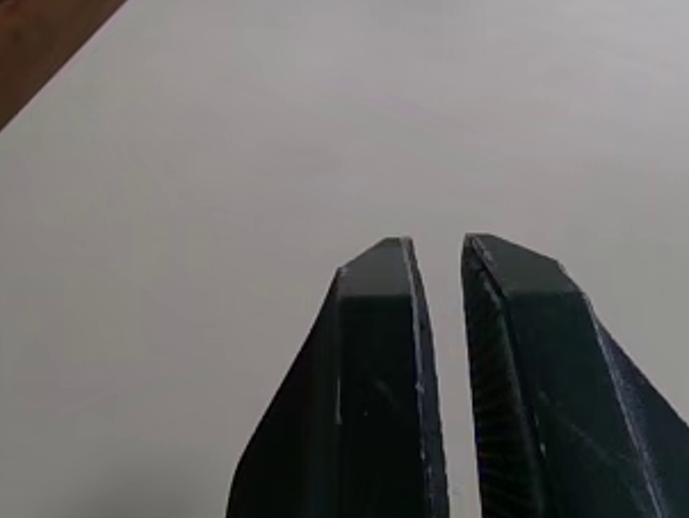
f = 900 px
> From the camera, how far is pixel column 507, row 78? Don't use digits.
twenty-one centimetres
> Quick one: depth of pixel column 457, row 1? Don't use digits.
twenty-three centimetres
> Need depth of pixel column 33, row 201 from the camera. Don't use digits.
eighteen centimetres
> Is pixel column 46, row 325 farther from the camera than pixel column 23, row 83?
nope
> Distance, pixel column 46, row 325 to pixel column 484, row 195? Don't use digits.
nine centimetres
